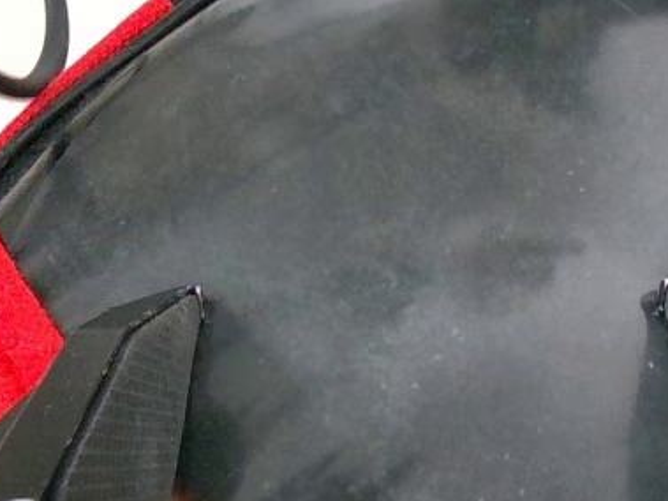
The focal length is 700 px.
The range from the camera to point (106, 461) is 70 mm.
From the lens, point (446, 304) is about 105 mm away.
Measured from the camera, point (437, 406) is 99 mm away.
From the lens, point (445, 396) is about 99 mm away.
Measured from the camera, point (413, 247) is 108 mm away.
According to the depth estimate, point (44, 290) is 107 mm from the camera.
